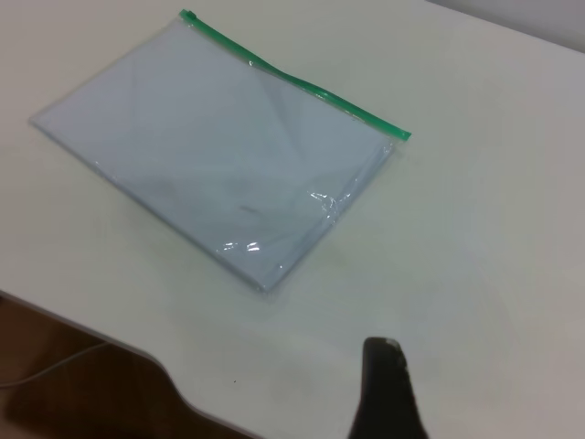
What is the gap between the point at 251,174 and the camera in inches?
22.15

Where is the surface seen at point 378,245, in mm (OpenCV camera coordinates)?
(87, 20, 533)

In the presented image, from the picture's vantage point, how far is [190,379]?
45.7 cm

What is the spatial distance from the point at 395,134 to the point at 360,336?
0.762ft

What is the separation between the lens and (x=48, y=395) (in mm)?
1213

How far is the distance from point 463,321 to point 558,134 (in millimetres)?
264

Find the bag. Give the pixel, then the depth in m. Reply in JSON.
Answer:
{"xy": [220, 147], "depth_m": 0.577}

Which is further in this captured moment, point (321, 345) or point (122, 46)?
point (122, 46)

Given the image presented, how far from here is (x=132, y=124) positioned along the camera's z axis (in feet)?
1.918

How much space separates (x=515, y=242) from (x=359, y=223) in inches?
6.02

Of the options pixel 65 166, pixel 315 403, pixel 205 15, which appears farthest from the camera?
pixel 205 15

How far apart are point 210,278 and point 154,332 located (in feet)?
0.220

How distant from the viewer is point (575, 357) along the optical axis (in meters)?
0.491

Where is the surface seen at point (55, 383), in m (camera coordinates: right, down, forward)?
(-0.507, 0.349, 1.226)

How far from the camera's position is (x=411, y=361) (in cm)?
47.7

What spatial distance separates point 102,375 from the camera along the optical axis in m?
1.241

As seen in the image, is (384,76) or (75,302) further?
(384,76)

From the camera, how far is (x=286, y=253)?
520mm
